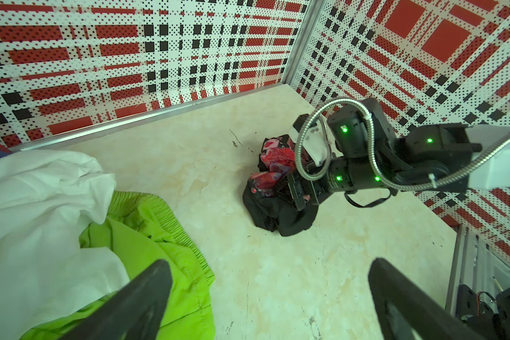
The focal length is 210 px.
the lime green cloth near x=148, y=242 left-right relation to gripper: Left
